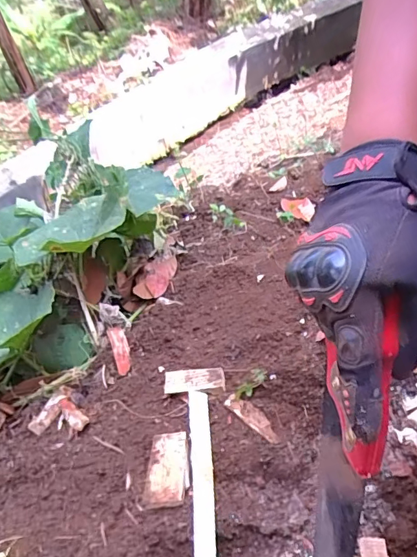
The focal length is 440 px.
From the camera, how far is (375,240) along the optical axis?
0.850 ft

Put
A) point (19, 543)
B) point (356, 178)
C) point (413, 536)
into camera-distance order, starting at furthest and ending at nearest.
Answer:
point (19, 543) > point (413, 536) > point (356, 178)

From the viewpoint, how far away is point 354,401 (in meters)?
0.267

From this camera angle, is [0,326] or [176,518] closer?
[176,518]

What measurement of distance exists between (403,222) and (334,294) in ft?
0.199

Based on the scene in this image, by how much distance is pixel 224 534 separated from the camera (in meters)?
0.531

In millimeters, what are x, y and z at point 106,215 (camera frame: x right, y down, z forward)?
(-170, -106, 735)

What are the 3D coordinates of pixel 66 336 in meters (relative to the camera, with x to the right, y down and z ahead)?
(-0.248, 0.102, 0.771)

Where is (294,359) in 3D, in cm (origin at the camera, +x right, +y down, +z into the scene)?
(12.6, 11.8, 64.2)

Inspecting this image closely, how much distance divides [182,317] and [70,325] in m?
0.201

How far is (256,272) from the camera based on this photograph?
783 millimetres

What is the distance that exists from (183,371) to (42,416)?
247 millimetres

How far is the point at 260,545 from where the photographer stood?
1.721 feet

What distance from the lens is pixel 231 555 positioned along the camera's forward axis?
0.530 metres

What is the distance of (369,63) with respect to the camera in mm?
324

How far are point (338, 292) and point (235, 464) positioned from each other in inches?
15.22

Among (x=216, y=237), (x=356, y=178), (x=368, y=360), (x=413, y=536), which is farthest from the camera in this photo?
(x=216, y=237)

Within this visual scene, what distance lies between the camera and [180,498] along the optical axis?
0.536 meters

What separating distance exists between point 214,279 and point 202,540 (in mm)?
418

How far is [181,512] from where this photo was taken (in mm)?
536

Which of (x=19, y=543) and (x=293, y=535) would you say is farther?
(x=19, y=543)

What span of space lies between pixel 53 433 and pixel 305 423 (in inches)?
15.18

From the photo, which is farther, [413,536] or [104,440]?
[104,440]
